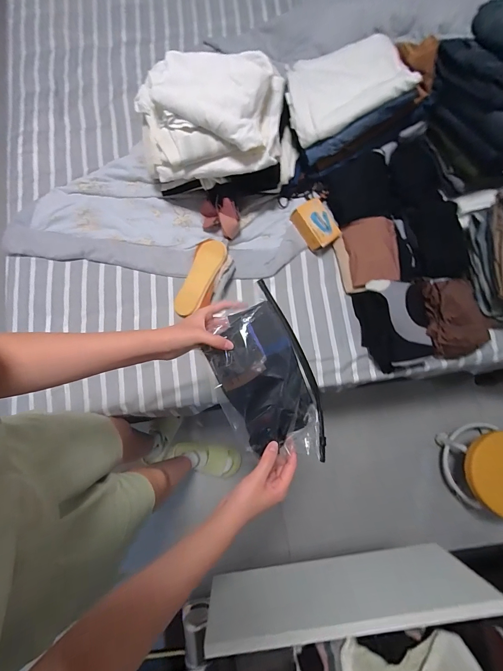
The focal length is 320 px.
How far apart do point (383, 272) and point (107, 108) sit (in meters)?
0.897

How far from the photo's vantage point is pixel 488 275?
2.479 ft

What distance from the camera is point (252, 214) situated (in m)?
0.844

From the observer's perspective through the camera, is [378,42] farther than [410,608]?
Yes

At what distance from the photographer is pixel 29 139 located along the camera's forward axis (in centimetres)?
86.4

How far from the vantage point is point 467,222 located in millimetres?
819

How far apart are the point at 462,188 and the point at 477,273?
0.213 meters

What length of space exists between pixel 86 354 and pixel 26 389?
0.077m

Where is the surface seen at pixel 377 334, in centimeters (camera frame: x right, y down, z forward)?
(30.8, -0.5, 79.7)

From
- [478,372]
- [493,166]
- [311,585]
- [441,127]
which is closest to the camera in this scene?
[311,585]

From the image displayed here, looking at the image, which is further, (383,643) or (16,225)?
(16,225)

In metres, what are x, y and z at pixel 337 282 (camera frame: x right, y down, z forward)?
(0.223, -0.140, 0.835)

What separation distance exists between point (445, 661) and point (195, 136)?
103.1cm

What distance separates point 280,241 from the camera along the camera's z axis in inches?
32.80

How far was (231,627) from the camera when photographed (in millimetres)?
528

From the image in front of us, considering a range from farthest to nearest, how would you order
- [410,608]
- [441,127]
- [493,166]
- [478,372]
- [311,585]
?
[478,372] → [441,127] → [493,166] → [311,585] → [410,608]

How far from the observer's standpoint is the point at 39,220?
31.23 inches

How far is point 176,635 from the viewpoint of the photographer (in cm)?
101.1

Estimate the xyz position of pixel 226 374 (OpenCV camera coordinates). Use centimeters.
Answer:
(-3.6, 5.3, 43.8)

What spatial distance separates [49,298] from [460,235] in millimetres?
1081

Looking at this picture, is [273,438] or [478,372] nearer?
[273,438]

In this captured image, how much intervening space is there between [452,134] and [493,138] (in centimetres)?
14.9

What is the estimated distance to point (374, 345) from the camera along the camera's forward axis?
799mm
